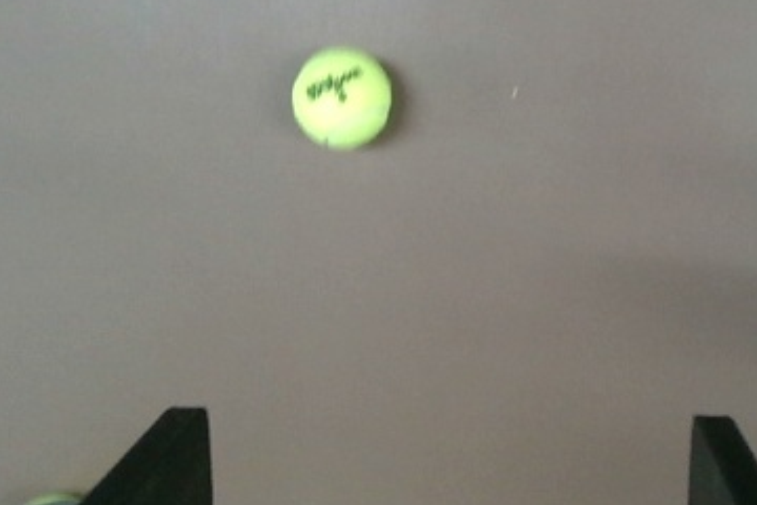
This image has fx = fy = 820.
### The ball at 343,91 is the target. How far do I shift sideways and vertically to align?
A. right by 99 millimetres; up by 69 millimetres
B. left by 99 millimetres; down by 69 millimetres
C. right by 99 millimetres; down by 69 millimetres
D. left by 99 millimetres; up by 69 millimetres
D. left by 99 millimetres; up by 69 millimetres

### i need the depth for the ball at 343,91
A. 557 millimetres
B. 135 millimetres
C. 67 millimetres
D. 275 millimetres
A. 557 millimetres

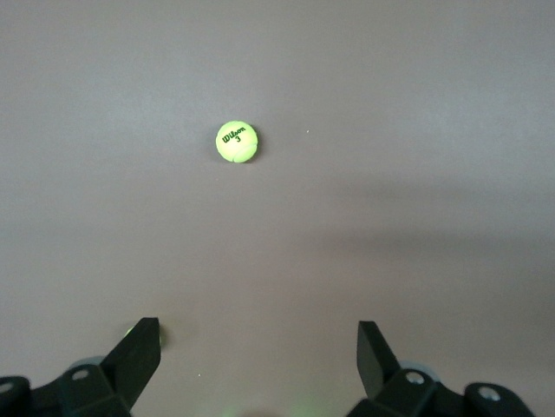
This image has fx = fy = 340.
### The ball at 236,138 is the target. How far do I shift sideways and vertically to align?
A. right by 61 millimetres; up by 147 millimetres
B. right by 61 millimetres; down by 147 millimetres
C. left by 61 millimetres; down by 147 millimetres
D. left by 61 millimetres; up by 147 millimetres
D. left by 61 millimetres; up by 147 millimetres

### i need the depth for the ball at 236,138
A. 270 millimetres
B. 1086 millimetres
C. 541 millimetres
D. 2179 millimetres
C. 541 millimetres

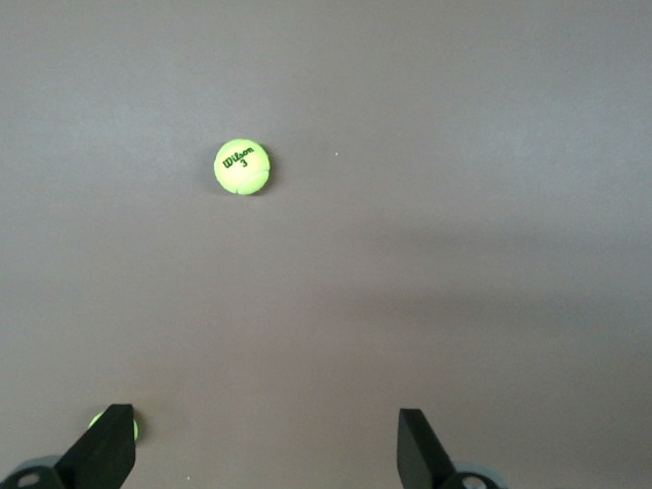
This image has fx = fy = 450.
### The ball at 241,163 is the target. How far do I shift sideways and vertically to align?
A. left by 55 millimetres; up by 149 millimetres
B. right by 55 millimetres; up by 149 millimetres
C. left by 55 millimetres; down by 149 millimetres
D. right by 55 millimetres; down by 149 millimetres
A. left by 55 millimetres; up by 149 millimetres

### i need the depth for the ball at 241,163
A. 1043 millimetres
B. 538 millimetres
B. 538 millimetres

